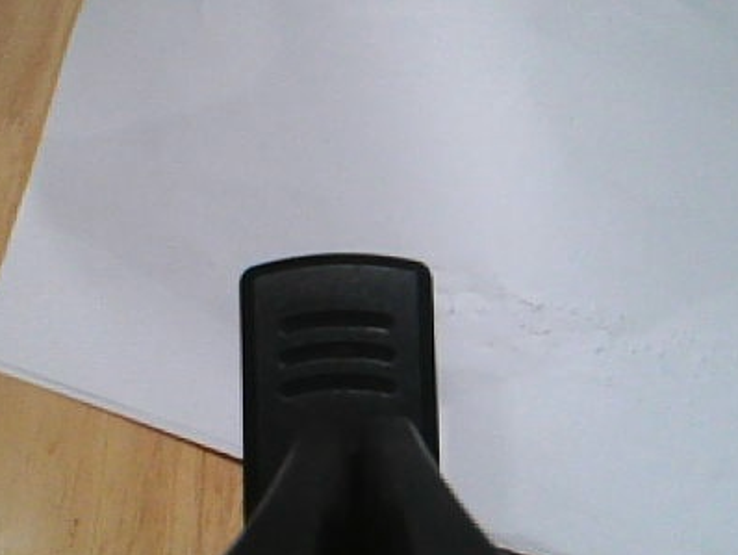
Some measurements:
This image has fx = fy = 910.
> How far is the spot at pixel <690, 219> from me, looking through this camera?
Roughly 0.244m
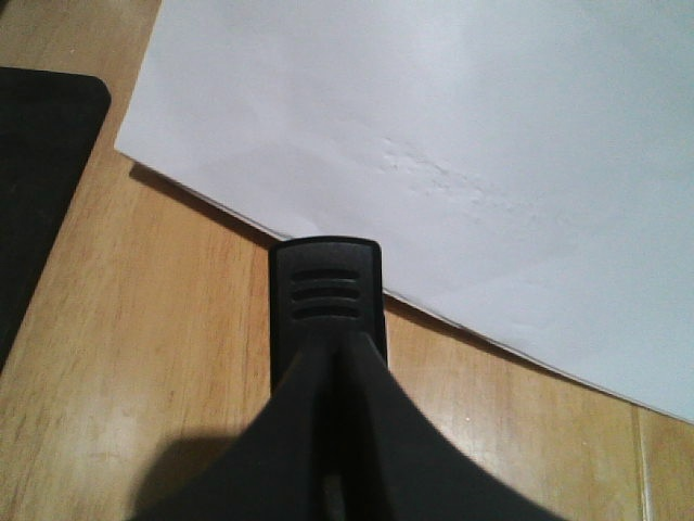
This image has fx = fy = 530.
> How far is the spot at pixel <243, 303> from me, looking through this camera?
Roughly 0.234m
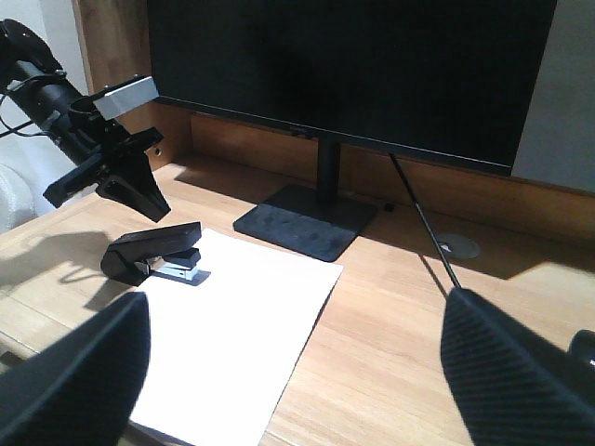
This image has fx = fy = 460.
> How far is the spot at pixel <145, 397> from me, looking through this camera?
Roughly 0.418m
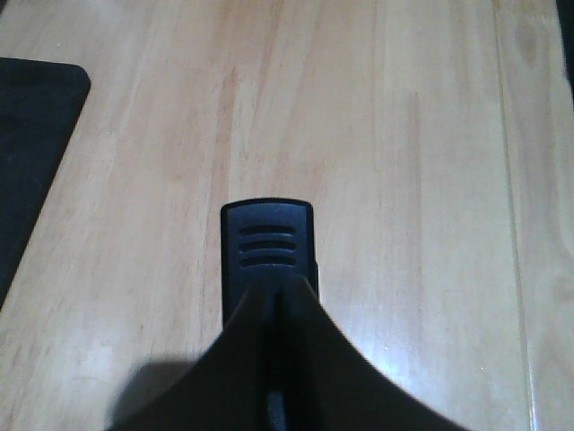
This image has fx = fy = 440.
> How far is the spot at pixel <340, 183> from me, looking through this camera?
Roughly 0.250m
